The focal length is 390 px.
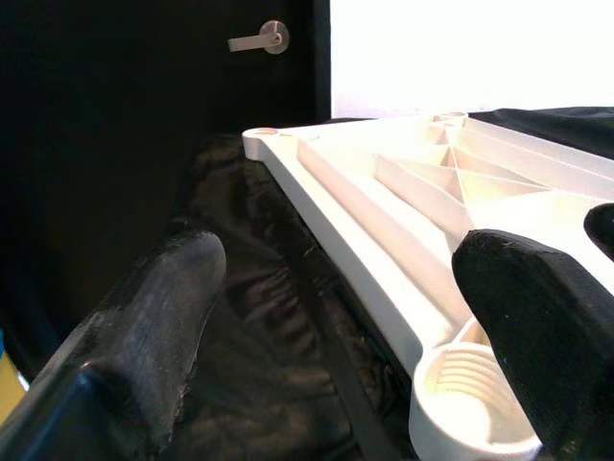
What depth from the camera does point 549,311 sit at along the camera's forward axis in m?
0.07

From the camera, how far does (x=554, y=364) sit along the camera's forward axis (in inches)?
2.66

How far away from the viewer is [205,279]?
87 mm

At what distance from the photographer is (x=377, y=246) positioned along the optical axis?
221 millimetres

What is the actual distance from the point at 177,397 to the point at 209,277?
0.089ft

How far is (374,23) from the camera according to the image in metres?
0.74

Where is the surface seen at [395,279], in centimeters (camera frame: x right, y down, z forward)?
(4.1, 2.4, 19.5)

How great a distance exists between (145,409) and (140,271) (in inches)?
0.95

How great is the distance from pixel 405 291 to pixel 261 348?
84mm

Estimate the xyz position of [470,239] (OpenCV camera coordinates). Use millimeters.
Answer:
(39, 2, 98)

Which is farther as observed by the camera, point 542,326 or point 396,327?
point 396,327

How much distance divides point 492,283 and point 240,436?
0.457ft

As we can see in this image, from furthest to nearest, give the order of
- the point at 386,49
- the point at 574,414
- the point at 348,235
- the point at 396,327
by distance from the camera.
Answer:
the point at 386,49
the point at 348,235
the point at 396,327
the point at 574,414

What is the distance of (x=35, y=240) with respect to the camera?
0.82 metres

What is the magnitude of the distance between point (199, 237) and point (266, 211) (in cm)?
24.4

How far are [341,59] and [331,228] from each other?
616 mm

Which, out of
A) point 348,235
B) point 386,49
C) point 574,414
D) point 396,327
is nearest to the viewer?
point 574,414

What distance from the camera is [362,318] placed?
21.1cm

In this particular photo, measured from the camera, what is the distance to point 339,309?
222mm

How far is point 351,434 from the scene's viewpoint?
168mm

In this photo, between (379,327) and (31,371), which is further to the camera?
(31,371)

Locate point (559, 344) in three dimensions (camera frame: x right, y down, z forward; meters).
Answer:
(0.042, 0.019, 0.066)
